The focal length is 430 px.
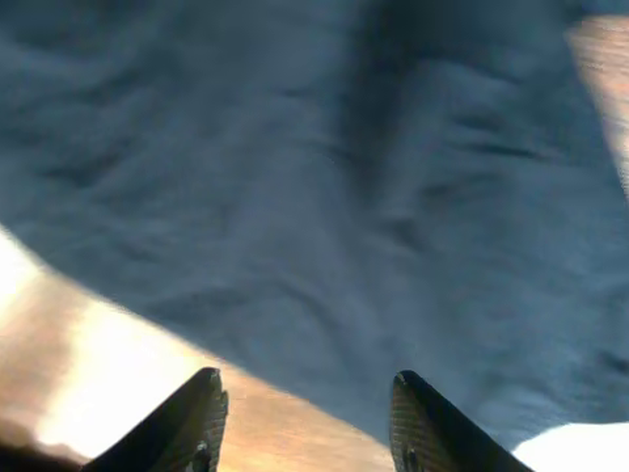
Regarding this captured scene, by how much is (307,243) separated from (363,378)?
89 mm

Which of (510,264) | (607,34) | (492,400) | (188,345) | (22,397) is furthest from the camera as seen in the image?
(22,397)

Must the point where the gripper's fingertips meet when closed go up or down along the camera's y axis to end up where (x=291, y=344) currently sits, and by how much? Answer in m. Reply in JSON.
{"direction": "down", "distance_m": 0.028}

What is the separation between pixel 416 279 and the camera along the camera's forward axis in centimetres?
20.9

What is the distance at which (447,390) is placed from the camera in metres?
0.23

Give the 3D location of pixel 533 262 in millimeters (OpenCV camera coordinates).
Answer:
(99, 12, 193)

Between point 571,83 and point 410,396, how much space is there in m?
0.14

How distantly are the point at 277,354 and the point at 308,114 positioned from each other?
14.0 cm

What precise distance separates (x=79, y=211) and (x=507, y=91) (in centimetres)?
22.4

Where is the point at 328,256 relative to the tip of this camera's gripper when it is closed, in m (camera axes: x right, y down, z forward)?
(0.009, -0.024, 0.119)

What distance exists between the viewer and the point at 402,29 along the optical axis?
163 millimetres

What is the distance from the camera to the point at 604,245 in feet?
0.60

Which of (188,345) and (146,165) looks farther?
(188,345)

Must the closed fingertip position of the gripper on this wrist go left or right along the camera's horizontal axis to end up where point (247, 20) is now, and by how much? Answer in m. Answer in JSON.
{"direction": "left", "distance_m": 0.026}

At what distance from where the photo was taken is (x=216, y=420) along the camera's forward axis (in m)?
0.10

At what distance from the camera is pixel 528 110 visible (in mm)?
166

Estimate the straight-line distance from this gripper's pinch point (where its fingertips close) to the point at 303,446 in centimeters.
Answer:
21.4

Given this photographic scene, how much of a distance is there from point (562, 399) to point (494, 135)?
145 mm

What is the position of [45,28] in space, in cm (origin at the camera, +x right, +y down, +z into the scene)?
(-12.6, -9.7, 19.3)

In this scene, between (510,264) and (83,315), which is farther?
(83,315)

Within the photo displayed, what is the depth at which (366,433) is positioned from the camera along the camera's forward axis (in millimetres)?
263

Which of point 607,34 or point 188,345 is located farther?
point 188,345

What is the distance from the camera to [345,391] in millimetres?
251

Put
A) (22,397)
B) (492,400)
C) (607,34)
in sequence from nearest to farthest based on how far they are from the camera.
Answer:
(607,34) < (492,400) < (22,397)

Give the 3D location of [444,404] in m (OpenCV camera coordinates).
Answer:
(0.023, 0.030, 0.075)

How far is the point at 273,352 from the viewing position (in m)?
0.25

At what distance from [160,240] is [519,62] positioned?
19.0 centimetres
